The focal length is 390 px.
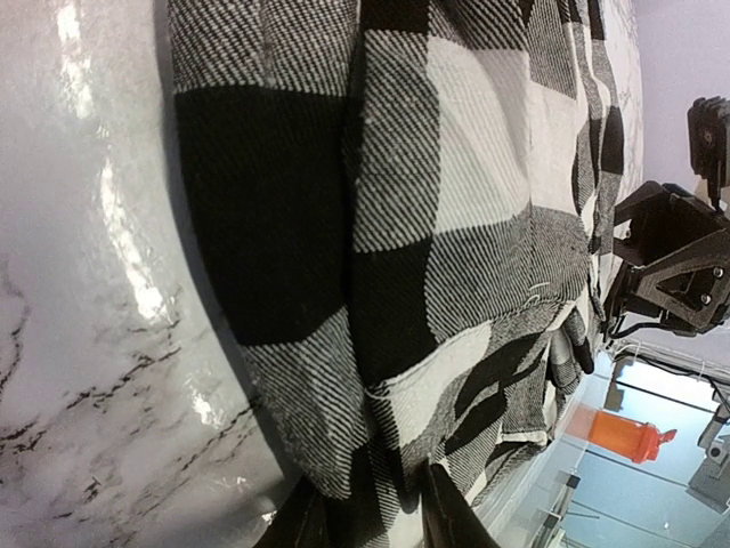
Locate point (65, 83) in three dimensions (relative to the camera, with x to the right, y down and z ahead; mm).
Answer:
(-44, -28, 38)

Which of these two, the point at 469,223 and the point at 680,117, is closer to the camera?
the point at 469,223

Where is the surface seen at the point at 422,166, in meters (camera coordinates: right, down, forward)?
(0.008, -0.019, 0.062)

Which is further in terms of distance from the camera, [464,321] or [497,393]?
[497,393]

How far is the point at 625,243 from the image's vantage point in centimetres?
25.2

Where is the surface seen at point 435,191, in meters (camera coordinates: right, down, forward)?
(0.011, -0.016, 0.066)

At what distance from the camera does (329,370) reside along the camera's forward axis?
0.068m

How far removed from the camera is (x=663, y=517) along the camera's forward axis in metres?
2.316

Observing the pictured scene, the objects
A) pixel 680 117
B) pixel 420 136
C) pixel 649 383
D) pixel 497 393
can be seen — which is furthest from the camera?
pixel 649 383

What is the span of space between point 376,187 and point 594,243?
0.171 metres

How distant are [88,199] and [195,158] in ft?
0.059

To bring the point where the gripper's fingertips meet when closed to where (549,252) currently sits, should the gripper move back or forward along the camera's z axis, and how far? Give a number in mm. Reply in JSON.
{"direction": "forward", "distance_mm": 17}

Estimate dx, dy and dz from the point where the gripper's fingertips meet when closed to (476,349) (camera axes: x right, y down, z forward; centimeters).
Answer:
(2.8, -3.4, 0.9)

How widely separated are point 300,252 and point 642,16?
68.6 cm

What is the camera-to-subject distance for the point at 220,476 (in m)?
0.072

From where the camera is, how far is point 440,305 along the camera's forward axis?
0.082m

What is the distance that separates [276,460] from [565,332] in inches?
5.79

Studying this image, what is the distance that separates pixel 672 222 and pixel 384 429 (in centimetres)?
27.4

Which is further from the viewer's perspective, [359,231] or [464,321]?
[464,321]

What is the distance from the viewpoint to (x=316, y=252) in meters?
0.062

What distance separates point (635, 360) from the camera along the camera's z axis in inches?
26.11

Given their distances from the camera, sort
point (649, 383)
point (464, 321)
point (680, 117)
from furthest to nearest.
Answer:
point (649, 383) → point (680, 117) → point (464, 321)

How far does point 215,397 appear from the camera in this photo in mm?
68

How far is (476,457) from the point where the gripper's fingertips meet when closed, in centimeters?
7.0

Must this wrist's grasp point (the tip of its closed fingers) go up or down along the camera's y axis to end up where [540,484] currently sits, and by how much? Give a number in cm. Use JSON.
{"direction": "down", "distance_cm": 17.4}

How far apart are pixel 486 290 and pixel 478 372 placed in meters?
0.036

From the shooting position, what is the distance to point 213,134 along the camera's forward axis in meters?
0.049
